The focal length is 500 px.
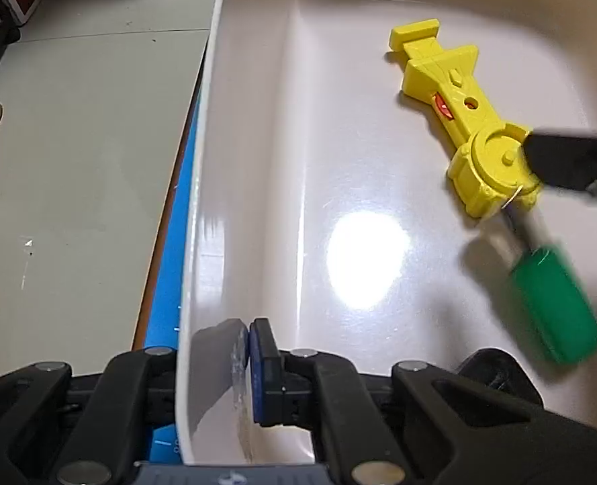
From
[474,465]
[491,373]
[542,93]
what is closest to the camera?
[474,465]

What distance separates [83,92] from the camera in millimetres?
800

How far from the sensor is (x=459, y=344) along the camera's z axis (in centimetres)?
20.0

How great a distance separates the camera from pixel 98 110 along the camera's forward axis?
78.4cm

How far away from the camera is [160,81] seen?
809 millimetres

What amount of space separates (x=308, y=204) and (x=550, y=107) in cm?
15.2

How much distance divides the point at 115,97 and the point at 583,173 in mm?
819

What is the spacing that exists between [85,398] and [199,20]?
91.9 cm

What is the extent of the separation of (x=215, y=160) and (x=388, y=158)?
5.49 inches

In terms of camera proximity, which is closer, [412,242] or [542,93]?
[412,242]

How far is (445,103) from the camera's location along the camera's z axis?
0.227m

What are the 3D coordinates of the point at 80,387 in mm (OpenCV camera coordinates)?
(-40, 28, 84)

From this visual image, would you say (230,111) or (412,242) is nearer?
(230,111)

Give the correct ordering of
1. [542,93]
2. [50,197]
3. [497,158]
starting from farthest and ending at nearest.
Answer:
1. [50,197]
2. [542,93]
3. [497,158]

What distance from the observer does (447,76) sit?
0.229m

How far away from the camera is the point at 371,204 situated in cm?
22.2

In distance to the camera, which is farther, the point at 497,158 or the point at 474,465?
the point at 497,158

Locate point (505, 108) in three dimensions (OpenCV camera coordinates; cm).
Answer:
(11.4, -7.0, 24.7)

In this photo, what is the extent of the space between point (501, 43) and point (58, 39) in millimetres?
888

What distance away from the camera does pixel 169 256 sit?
8.33 inches

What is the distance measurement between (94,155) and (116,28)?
11.84 inches

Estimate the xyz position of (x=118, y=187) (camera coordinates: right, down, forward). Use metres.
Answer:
(-0.276, -0.083, 0.729)

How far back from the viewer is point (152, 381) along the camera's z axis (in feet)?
0.296
